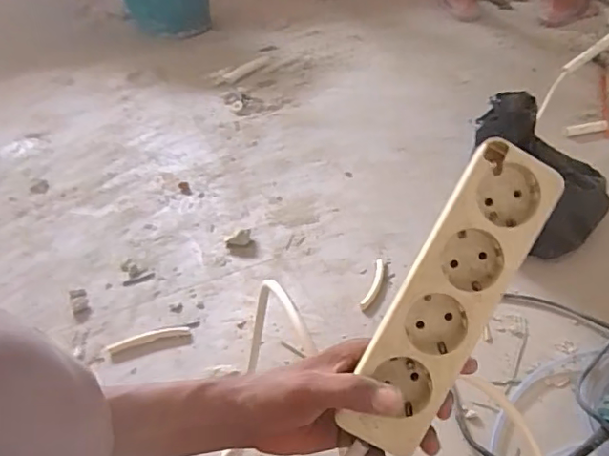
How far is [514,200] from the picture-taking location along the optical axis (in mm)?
338

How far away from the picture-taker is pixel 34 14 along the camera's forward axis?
1761 millimetres

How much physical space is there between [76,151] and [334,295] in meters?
0.617

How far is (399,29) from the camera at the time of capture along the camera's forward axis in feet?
5.051

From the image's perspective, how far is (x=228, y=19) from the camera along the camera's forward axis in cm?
172.4

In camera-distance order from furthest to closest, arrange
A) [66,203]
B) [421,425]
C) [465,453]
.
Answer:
[66,203] → [465,453] → [421,425]

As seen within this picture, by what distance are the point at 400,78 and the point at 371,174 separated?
1.165 ft

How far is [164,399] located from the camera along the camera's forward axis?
0.386 metres

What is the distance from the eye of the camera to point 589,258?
2.721ft

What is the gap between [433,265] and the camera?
0.327m

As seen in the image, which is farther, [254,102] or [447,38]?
[447,38]

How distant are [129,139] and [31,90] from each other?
31.1 cm

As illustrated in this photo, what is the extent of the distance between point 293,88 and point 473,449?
0.977 m

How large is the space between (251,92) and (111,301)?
64.0 centimetres

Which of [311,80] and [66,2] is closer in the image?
[311,80]

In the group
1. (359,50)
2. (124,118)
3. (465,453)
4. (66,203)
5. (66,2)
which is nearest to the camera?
(465,453)

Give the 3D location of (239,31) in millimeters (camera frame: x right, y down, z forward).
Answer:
(-146, -507, 1651)

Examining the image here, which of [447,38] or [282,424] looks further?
[447,38]

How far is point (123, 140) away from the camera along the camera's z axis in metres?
1.214

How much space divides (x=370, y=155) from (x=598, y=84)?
60.8 cm

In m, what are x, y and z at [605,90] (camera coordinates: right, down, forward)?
(0.694, -0.323, 1.221)

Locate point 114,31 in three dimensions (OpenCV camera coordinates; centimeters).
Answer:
(-43.7, -46.5, 161.5)

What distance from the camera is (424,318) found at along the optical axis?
0.343 meters
